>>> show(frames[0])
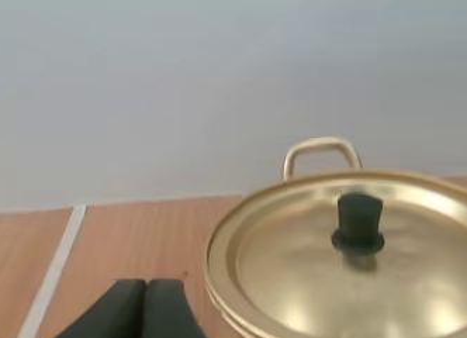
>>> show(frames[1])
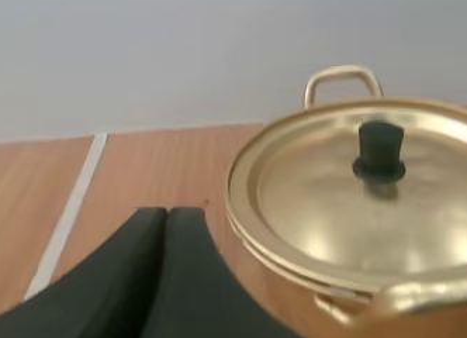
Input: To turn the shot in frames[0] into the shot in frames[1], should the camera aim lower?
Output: yes
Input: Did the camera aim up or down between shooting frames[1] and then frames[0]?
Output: up
